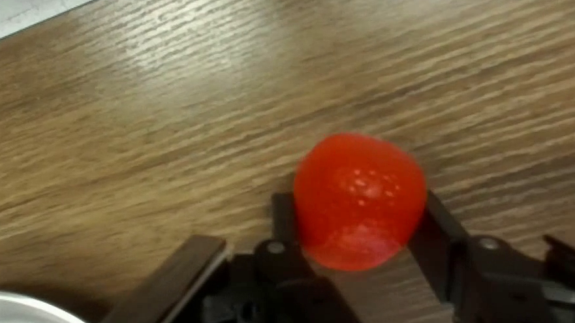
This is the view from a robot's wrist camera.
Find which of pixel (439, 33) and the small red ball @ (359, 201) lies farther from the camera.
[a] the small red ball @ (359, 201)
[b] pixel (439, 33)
[b] pixel (439, 33)
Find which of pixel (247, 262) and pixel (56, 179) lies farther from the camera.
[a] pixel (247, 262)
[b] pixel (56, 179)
[b] pixel (56, 179)
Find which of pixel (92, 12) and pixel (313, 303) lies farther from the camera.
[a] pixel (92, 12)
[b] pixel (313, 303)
[a] pixel (92, 12)
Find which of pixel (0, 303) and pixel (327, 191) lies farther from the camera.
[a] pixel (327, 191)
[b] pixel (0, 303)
[b] pixel (0, 303)
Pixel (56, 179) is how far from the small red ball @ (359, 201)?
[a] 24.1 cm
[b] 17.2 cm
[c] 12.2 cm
[c] 12.2 cm
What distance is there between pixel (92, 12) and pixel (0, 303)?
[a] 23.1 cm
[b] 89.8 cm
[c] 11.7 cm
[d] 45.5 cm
[c] 11.7 cm
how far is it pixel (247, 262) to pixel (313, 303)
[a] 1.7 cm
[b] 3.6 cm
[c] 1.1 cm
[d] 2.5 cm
[b] 3.6 cm
